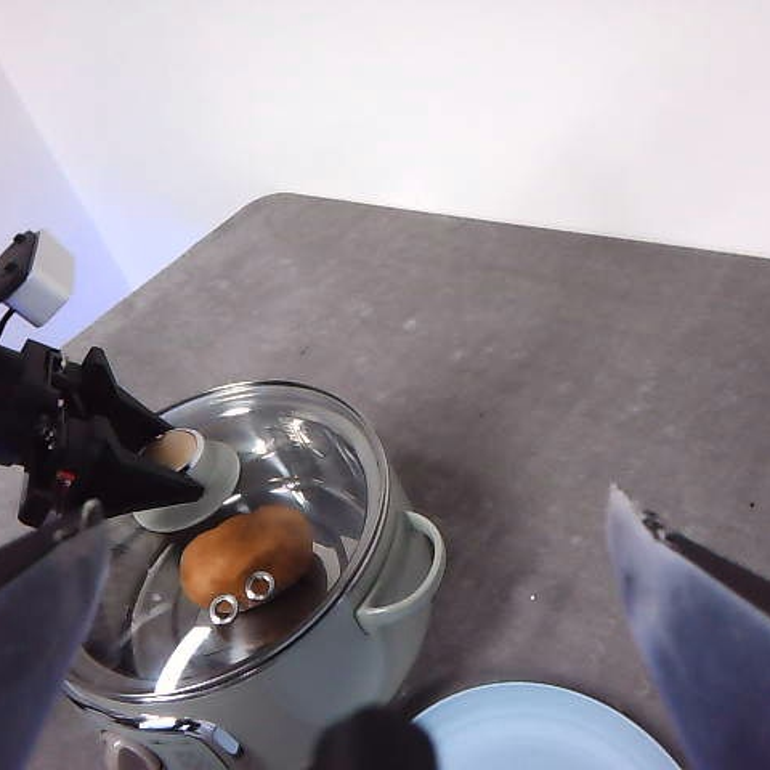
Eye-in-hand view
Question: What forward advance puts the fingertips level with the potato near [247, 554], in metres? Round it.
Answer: 0.29 metres

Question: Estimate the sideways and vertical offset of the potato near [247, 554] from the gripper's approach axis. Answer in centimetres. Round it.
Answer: 8 centimetres to the left, then 20 centimetres down

